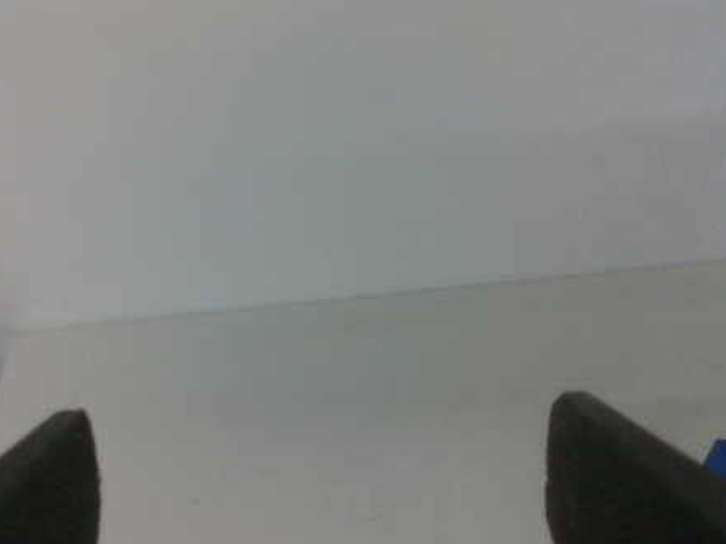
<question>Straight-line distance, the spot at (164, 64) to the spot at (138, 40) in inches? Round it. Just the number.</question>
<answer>1</answer>
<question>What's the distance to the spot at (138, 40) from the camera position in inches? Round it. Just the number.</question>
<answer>22</answer>
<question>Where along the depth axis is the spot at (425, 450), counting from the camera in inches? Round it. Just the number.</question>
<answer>24</answer>
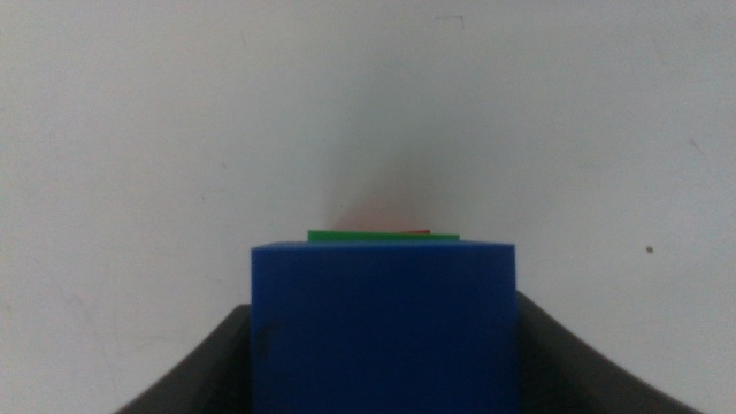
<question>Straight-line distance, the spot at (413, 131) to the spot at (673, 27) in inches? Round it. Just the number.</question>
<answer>6</answer>
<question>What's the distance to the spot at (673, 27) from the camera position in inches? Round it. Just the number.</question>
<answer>11</answer>
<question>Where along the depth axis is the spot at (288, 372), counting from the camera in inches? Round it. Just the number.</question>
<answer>4</answer>
